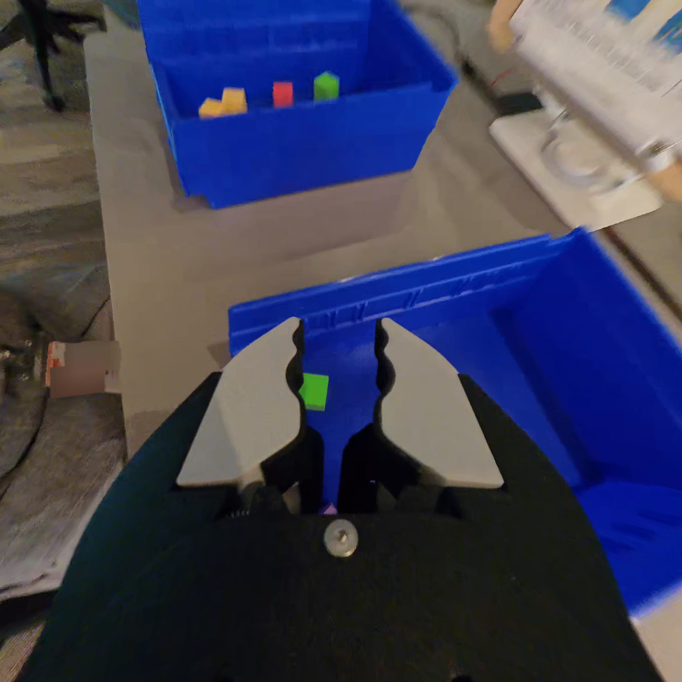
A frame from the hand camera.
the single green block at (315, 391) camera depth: 24 cm
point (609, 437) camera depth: 24 cm
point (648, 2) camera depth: 26 cm
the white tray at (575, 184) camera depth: 40 cm
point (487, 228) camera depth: 36 cm
